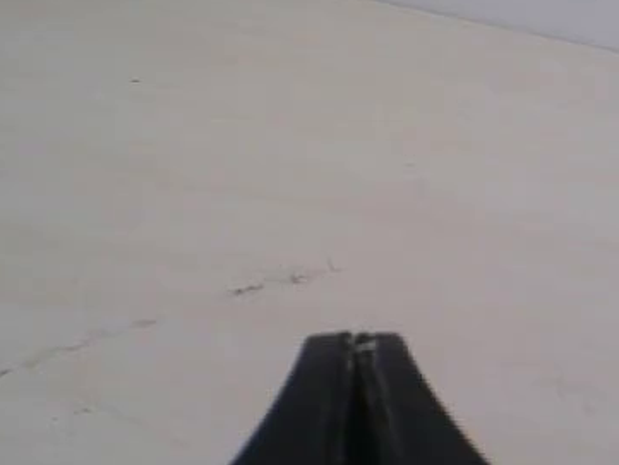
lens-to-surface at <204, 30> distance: 55.3cm
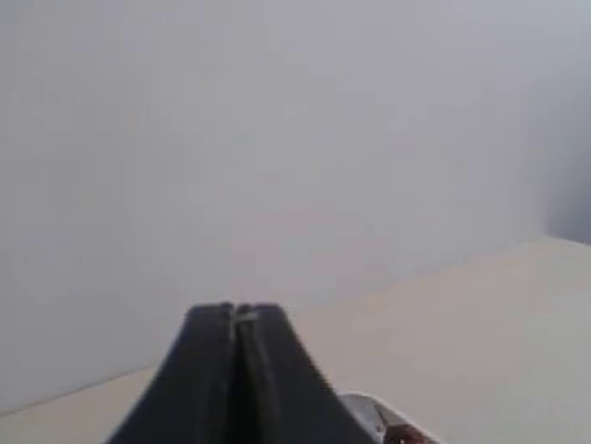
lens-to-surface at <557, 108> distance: 104.2cm
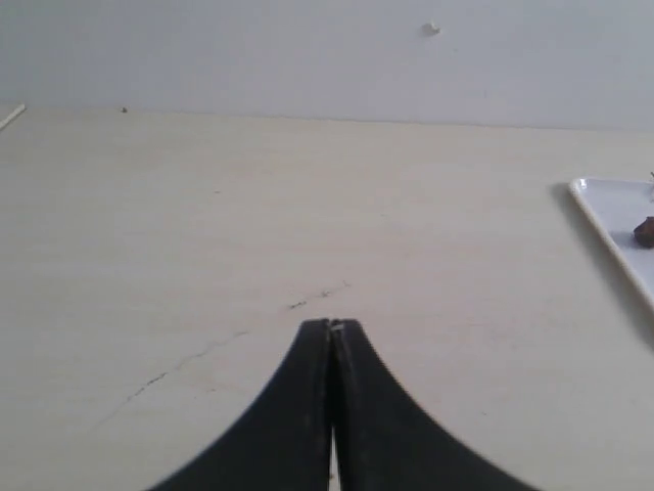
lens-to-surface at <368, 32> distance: 58.5cm
